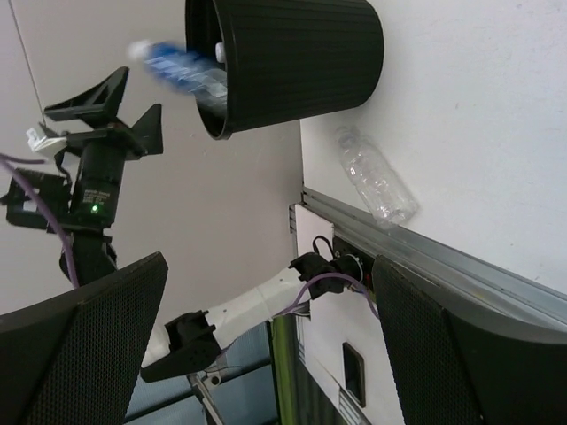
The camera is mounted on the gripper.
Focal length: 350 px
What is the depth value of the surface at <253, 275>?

1012 millimetres

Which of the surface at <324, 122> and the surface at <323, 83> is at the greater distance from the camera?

the surface at <324, 122>

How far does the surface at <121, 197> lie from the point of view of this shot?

779 millimetres

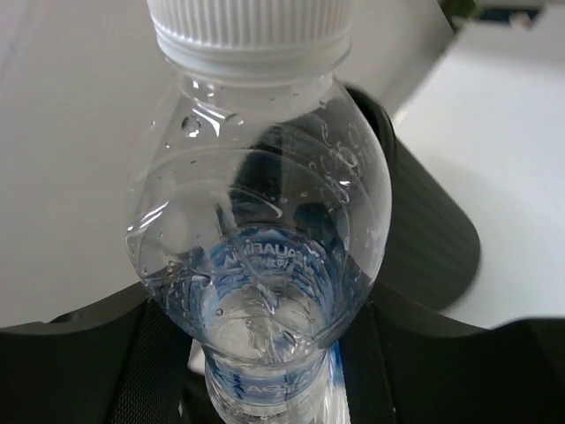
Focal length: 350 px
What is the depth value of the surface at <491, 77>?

536 millimetres

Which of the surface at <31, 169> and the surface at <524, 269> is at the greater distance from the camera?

the surface at <31, 169>

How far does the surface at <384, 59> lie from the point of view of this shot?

619 millimetres

